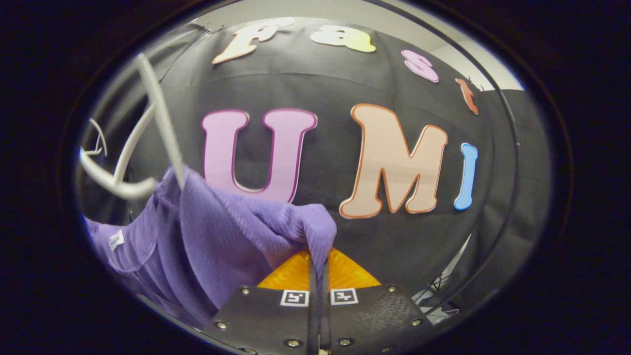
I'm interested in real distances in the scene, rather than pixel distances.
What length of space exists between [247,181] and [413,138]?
440 mm

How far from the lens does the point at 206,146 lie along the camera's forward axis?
316mm

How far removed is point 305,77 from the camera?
31.8cm

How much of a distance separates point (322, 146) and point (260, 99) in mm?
208

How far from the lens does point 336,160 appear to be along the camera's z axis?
1.120 ft

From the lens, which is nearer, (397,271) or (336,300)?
(336,300)

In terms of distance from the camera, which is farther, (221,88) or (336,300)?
(221,88)

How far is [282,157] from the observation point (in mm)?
335

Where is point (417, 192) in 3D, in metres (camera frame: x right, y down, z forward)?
(0.284, 0.033, 0.378)

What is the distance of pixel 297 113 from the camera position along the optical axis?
32.1cm

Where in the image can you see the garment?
[222, 236]

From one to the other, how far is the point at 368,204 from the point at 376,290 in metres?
0.31

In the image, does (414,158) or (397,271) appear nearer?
(414,158)

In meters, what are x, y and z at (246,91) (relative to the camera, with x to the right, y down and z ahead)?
(-0.180, -0.264, 0.314)

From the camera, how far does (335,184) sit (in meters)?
0.35

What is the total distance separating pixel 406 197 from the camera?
1.238 feet

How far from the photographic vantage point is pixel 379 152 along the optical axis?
33.5cm

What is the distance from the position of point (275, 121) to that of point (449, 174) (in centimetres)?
56.3
